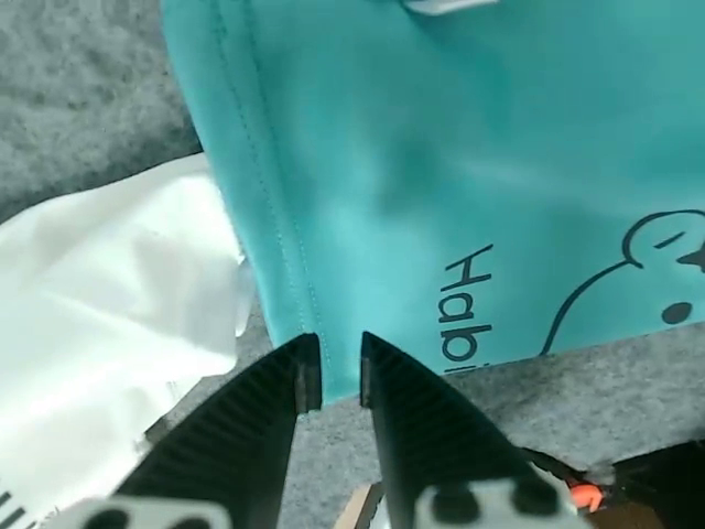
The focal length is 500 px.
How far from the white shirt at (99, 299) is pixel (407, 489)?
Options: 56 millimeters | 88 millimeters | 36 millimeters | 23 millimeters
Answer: 88 millimeters
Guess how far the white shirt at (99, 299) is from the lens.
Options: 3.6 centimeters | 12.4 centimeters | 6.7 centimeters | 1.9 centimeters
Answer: 12.4 centimeters
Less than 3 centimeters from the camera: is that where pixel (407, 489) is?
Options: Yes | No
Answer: No
